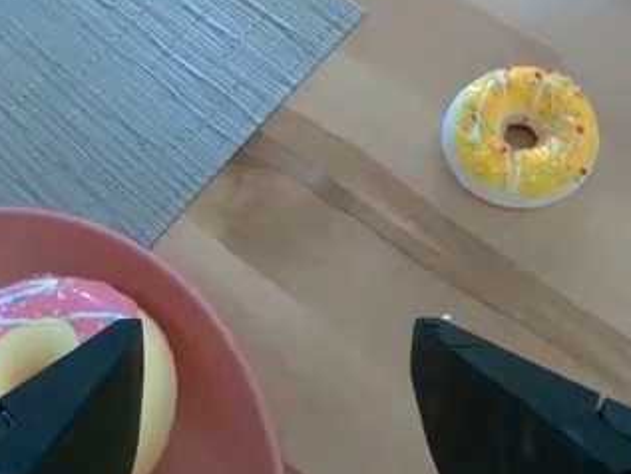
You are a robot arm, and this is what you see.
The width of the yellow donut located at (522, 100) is 5 cm.
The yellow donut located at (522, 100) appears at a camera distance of 22 cm.
